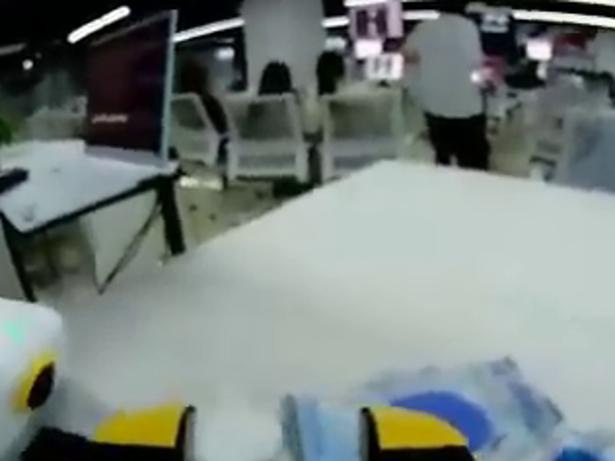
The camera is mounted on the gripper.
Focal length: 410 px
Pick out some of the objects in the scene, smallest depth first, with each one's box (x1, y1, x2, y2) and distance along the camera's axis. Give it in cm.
- black monitor: [82, 10, 175, 158], 66.1 cm
- white office chair: [319, 89, 405, 181], 224.5 cm
- white office chair: [224, 93, 308, 183], 240.9 cm
- white office chair: [169, 93, 222, 167], 286.5 cm

